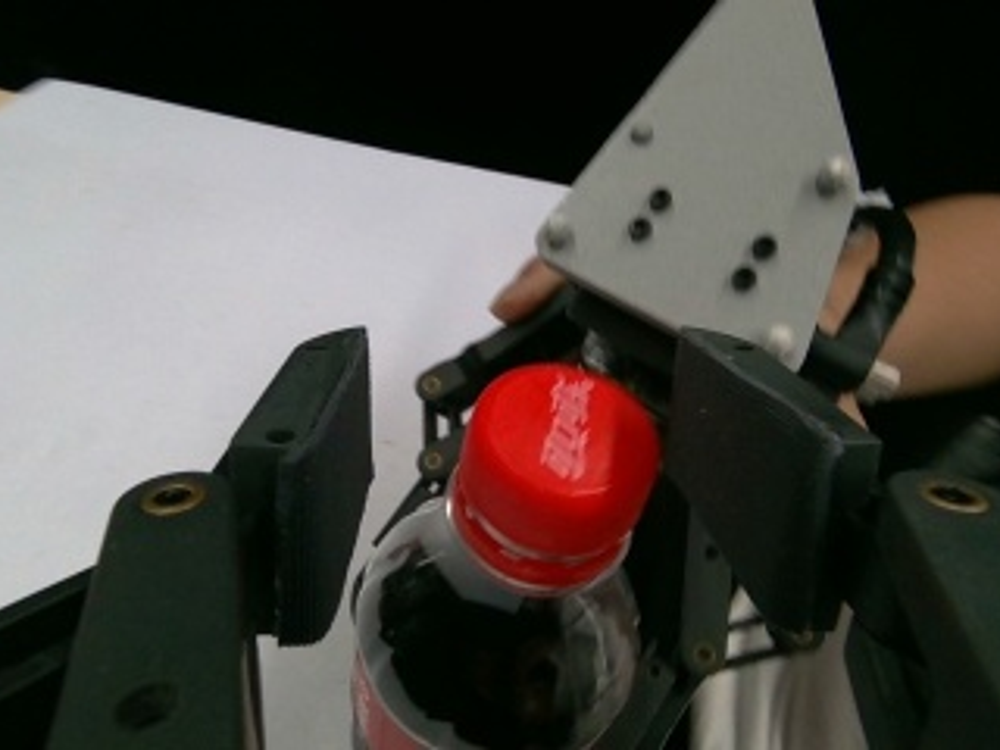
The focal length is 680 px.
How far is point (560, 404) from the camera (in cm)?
9.8
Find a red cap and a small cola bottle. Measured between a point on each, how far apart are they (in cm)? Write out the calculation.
Red cap: pixel (557, 457), depth ≈ 9.2 cm
Small cola bottle: pixel (495, 604), depth ≈ 11.8 cm
Difference across the image ≈ 3.0 cm
Depth difference = 11.8 - 9.2 = 2.6 cm
Total distance = √(difference across the image² + depth difference²) = √(3.0² + 2.6²) = 4.0 cm
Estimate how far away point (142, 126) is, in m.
0.518
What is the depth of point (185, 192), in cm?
47.0
